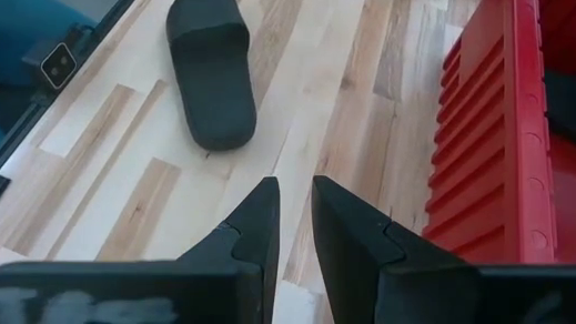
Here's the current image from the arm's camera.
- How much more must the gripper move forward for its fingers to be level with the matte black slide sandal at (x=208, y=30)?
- Approximately 339 mm.
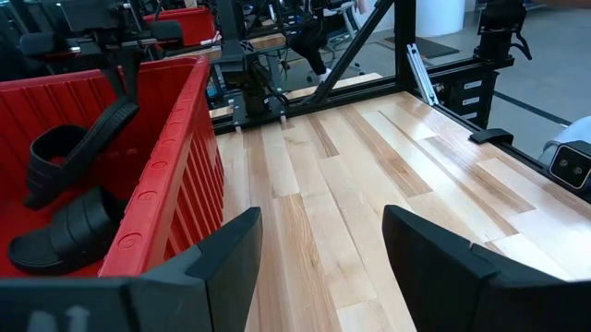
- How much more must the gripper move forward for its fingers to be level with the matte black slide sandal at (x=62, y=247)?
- Approximately 221 mm.
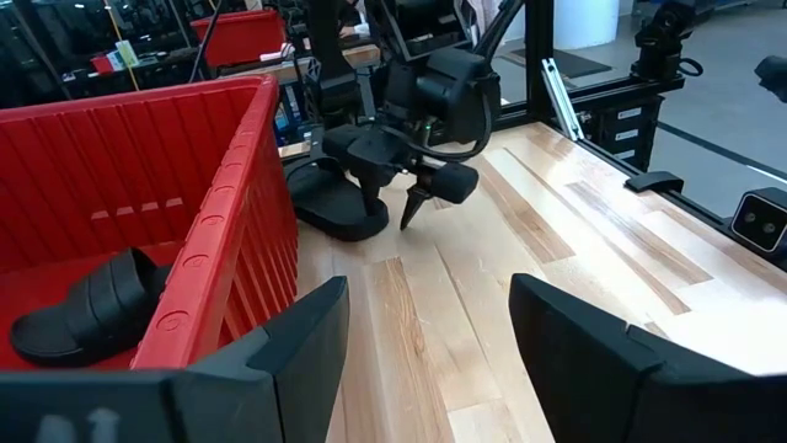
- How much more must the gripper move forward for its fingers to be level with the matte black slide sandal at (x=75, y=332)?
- Approximately 220 mm.
